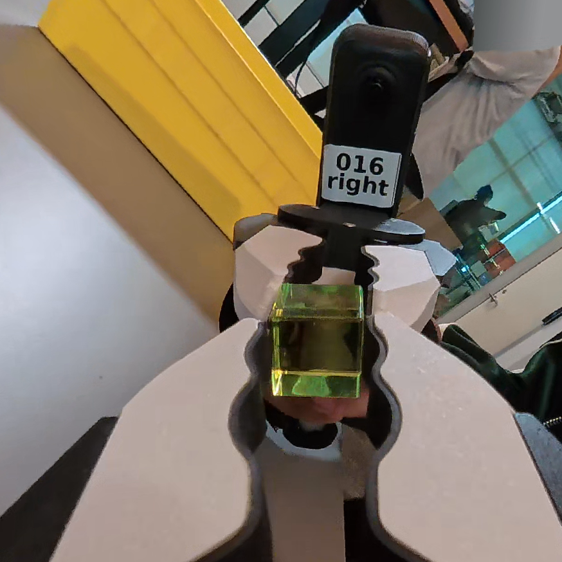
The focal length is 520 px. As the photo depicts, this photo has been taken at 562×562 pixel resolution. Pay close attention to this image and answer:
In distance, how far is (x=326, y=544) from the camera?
0.257 metres

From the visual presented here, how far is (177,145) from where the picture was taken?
0.434m

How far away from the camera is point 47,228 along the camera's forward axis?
0.260 metres

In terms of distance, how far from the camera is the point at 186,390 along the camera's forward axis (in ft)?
0.326

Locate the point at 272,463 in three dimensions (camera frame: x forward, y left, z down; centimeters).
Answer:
(27.1, 0.4, 10.1)

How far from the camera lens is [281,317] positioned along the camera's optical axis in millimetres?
135

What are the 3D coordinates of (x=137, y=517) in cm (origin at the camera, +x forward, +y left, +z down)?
(7.2, 2.1, 3.5)

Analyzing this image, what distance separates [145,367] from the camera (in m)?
0.244

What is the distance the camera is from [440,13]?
1.615 m

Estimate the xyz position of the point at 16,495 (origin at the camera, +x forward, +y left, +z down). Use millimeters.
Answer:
(152, 78, 65)

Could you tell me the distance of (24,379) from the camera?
0.609 ft

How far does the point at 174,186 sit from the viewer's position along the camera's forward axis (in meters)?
0.436
